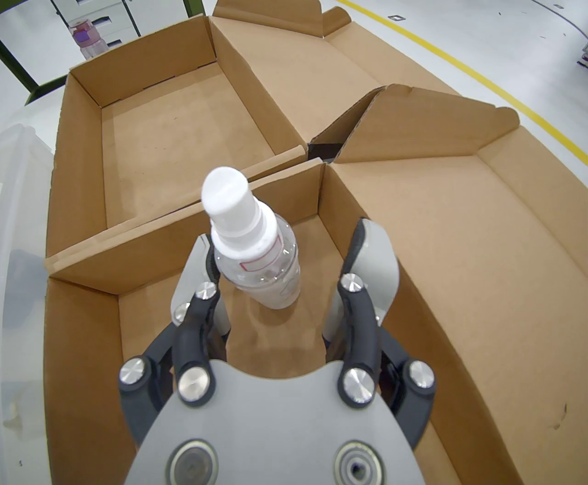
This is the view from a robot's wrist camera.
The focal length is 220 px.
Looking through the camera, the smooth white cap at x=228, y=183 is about 6.2 cm away.
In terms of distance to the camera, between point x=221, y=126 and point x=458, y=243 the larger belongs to point x=221, y=126.
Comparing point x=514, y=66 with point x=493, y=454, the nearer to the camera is point x=493, y=454.
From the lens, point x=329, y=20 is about 36.5 cm away.
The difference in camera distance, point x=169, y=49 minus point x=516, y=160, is 9.5 cm.
